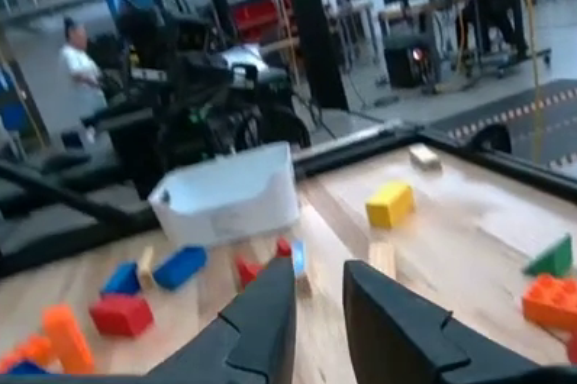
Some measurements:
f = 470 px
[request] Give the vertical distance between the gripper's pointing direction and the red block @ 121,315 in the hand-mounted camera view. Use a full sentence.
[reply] The TCP, moving up or down in the tool frame to center on the red block @ 121,315, needs to go 21.8 cm down.
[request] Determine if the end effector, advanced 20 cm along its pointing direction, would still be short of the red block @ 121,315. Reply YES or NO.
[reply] YES.
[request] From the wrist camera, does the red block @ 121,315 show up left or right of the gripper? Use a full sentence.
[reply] In the photo, the red block @ 121,315 is found to the left of the gripper.
